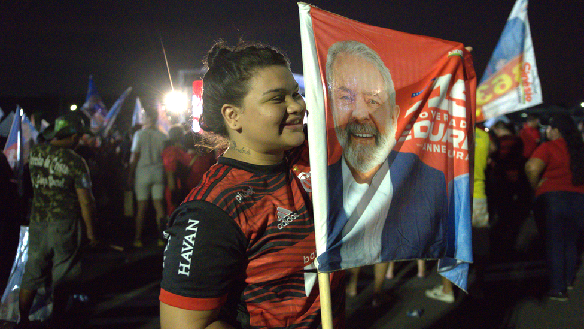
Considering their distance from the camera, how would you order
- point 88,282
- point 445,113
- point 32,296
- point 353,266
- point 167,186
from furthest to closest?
point 167,186
point 88,282
point 32,296
point 445,113
point 353,266

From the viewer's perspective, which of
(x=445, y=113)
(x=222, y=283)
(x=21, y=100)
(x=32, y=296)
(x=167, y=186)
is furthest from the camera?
(x=21, y=100)

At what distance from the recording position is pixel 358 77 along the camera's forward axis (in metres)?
1.58

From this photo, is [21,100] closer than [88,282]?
No

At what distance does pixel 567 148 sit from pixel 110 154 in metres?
9.99

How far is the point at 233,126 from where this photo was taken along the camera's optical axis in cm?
157

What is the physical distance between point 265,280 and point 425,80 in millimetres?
1088

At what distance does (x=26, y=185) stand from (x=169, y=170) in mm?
2059

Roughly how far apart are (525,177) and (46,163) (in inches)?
329

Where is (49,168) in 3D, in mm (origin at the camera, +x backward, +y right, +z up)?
(-3883, -2376, -35)

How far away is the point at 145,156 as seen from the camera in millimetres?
6469

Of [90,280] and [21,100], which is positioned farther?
[21,100]

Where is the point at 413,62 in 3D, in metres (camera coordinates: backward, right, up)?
(-1.72, 0.53, 0.44)

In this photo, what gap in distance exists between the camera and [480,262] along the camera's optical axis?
4488 mm

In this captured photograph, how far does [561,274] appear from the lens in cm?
454

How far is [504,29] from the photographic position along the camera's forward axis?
409 centimetres

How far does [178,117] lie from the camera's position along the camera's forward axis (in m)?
8.27

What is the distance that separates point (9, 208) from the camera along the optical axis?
15.2 feet

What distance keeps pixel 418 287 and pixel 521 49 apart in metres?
2.97

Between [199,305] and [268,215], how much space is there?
37 cm

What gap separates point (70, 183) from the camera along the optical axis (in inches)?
157

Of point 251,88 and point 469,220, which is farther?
point 469,220

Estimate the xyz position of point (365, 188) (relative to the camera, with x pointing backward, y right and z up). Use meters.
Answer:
(-1.58, 0.29, -0.10)
